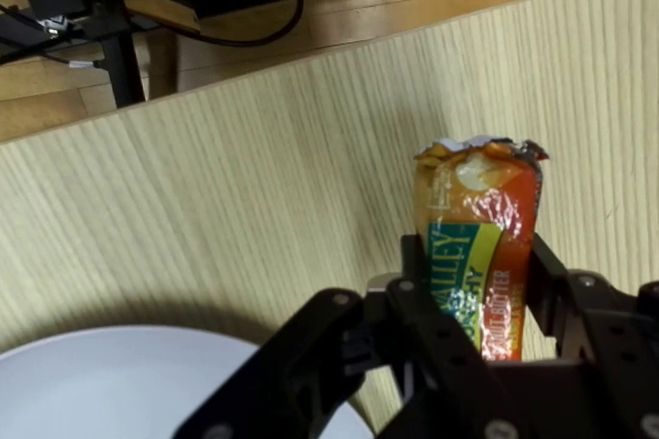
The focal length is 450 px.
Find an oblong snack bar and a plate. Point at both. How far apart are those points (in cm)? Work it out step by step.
Oblong snack bar: pixel (479, 177), depth ≈ 14.2 cm
Plate: pixel (110, 383), depth ≈ 23.0 cm
Gap across the image ≈ 19.9 cm
Depth gap = 23.0 − 14.2 = 8.8 cm
Straight-line distance = √(gap across the image² + depth gap²) = √(19.9² + 8.8²) = 21.8 cm
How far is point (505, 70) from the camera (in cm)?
21.9
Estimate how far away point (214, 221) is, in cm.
21.9
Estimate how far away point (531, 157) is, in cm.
14.5
